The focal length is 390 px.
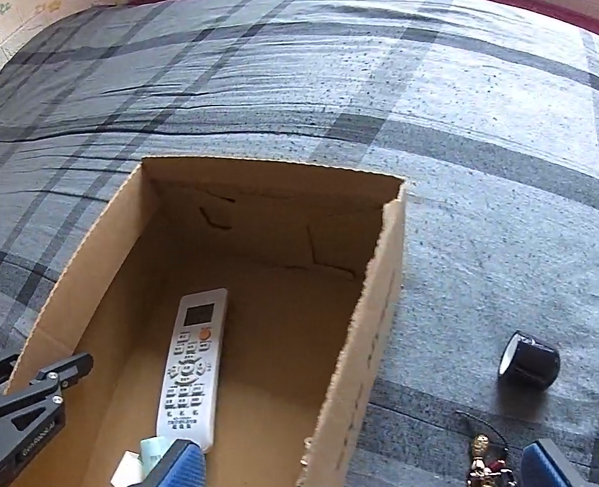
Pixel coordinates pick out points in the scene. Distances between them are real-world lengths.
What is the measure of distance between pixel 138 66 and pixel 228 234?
1.922 feet

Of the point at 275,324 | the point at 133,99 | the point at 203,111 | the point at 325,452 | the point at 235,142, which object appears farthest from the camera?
the point at 133,99

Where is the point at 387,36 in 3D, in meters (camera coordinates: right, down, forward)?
(0.128, -0.360, 0.584)

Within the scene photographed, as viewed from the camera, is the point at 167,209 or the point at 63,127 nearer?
the point at 167,209

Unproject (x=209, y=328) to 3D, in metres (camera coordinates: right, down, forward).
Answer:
(-0.071, 0.064, 0.294)

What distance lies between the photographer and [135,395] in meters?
0.289

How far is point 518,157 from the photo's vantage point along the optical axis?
37.9 centimetres

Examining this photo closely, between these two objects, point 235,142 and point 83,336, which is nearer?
point 83,336

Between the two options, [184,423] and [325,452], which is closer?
[325,452]

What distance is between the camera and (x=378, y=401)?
25.0 cm

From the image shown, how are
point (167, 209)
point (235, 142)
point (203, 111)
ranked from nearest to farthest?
point (167, 209) → point (235, 142) → point (203, 111)

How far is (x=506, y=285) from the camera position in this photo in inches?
11.41

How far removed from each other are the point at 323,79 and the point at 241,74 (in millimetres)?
144

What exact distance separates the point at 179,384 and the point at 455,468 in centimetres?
20.8

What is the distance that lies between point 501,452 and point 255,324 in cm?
21.2

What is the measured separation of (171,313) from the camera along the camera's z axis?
12.93 inches

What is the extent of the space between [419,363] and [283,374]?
102 millimetres

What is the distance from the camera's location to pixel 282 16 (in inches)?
27.16

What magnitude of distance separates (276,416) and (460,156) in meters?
0.318

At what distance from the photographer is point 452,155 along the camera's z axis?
391 mm

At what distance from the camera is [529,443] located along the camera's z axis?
0.210 m

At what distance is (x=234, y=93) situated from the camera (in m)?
0.549

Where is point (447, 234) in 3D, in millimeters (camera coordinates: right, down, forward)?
(129, -12, 327)
